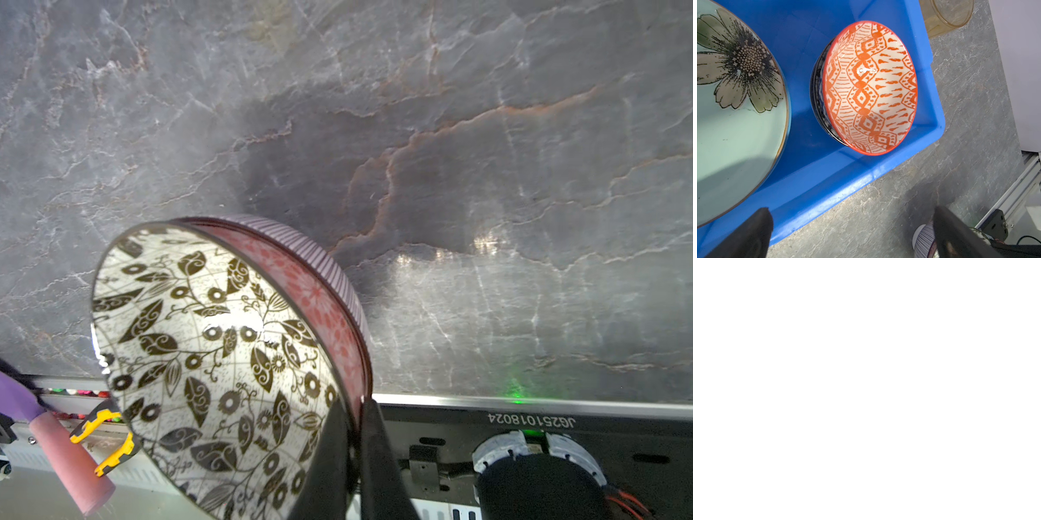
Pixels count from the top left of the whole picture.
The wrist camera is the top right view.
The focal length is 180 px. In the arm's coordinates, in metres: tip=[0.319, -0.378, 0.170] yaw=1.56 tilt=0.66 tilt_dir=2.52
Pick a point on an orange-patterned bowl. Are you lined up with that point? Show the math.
Orange-patterned bowl: pixel (868, 88)
Spot straight below the gripper: (801, 167)
Gap right in the picture ≈ 0.073 m
Gap up in the picture ≈ 0.092 m
Picture right, in the arm's axes = (cos(yaw), sin(yaw)) = (cos(1.56), sin(1.56)) = (0.011, 1.000)
Picture up, in the arm's axes = (-sin(yaw), cos(yaw)) = (-1.000, 0.011)
Move = gap right × picture right + gap up × picture up = 0.073 × (0.011, 1.000) + 0.092 × (-1.000, 0.011) = (-0.091, 0.074) m
Target = tip + move = (0.319, -0.378) + (-0.091, 0.074) = (0.228, -0.304) m
Length of the move = √((-0.091)² + 0.074²) = 0.117 m
Lined up (within 0.02 m)? 0.117 ≥ 0.02, so no
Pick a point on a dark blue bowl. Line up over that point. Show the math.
Dark blue bowl: pixel (816, 91)
Spot straight below the gripper: (801, 167)
Gap right in the picture ≈ 0.000 m
Gap up in the picture ≈ 0.077 m
Picture right, in the arm's axes = (cos(yaw), sin(yaw)) = (cos(1.56), sin(1.56)) = (0.011, 1.000)
Picture up, in the arm's axes = (-sin(yaw), cos(yaw)) = (-1.000, 0.011)
Move = gap right × picture right + gap up × picture up = 0.000 × (0.011, 1.000) + 0.077 × (-1.000, 0.011) = (-0.077, 0.001) m
Target = tip + move = (0.319, -0.378) + (-0.077, 0.001) = (0.242, -0.377) m
Length of the move = √((-0.077)² + 0.001²) = 0.077 m
Already lined up (within 0.02 m)? 0.077 ≥ 0.02, so no
